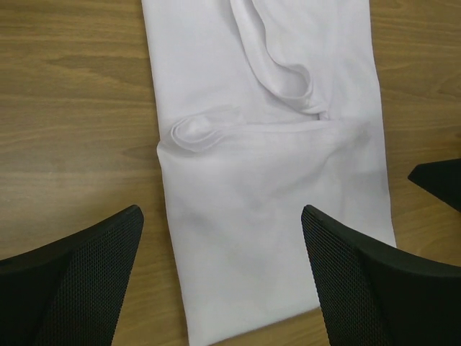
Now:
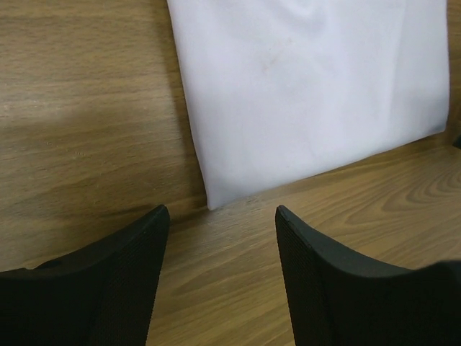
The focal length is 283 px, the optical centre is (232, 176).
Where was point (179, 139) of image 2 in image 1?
[174, 299]
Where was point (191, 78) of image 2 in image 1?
[183, 263]
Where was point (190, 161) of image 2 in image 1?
[181, 313]
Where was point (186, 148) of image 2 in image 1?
[179, 305]
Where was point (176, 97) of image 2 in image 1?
[173, 273]
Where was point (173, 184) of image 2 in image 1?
[169, 329]
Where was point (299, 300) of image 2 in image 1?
on the gripper
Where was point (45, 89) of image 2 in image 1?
hidden
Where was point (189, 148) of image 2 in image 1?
[181, 305]
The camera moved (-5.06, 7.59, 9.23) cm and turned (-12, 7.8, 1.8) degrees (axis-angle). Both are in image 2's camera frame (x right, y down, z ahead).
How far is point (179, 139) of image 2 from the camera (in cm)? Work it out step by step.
In image 1: (174, 299)
Lens distortion: small
Without the rotation = (174, 299) rotated by (12, -7.8, -1.8) degrees = (141, 239)
Shift in y = 239 - 139 = 100 px
Pixels from centre = 239 - 176 = 63 px
Depth = (focal length * move down - pixels from centre * move ahead) / shift = (283 * 7.59 - 63 * 9.23) / 100 = (2147.97 - 581.49) / 100 = 1566.48 / 100 = 15.7 cm
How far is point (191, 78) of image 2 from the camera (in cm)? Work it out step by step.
In image 1: (183, 263)
Lens distortion: small
Without the rotation = (183, 263) rotated by (12, -7.8, -1.8) degrees = (147, 205)
Shift in y = 205 - 78 = 127 px
Pixels from centre = 205 - 176 = 29 px
Depth = (focal length * move down - pixels from centre * move ahead) / shift = (283 * 7.59 - 29 * 9.23) / 127 = (2147.97 - 267.67) / 127 = 1880.3 / 127 = 14.8 cm
